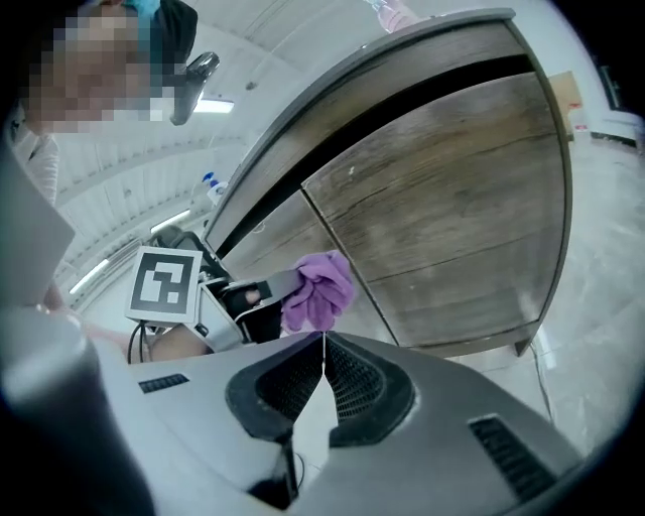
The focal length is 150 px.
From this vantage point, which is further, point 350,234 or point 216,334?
point 350,234

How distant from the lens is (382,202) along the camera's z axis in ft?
0.60

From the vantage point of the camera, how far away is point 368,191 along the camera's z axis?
0.18 m

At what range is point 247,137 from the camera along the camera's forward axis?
8.651 feet

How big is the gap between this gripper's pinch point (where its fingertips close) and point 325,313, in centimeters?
9.2

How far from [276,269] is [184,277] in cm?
23.9

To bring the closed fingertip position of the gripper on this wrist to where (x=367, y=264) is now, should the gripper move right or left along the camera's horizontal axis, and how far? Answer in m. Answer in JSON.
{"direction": "right", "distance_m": 0.079}

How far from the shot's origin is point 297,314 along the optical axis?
192mm

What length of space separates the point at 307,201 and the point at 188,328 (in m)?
0.21

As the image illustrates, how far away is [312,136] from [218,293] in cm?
20.8

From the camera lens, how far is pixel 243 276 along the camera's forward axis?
0.42 meters

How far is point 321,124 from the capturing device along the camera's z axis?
0.15m

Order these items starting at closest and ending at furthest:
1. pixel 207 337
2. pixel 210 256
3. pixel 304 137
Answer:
pixel 207 337, pixel 304 137, pixel 210 256

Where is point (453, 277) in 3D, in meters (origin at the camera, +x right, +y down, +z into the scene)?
(0.204, 0.032, 0.199)

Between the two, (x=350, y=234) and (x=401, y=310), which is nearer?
(x=350, y=234)

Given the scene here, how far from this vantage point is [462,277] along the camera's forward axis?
0.19m

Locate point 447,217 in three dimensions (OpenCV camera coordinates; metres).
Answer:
(0.157, -0.051, 0.160)

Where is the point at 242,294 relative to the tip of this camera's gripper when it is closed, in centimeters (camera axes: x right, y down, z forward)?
(-7.6, -1.5, 3.6)

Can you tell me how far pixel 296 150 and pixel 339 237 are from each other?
14.0 centimetres

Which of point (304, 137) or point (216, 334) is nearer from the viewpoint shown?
point (216, 334)

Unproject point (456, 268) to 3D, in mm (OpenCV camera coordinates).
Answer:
(200, 17, 190)

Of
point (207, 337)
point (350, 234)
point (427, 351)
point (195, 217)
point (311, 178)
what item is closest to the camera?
point (207, 337)

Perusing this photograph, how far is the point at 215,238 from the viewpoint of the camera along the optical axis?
36.7cm

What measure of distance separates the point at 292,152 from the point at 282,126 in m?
0.04

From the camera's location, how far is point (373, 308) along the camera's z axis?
0.993 feet

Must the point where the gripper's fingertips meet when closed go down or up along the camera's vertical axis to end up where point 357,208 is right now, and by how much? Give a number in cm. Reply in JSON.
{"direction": "up", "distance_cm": 12.1}

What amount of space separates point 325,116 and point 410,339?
458mm
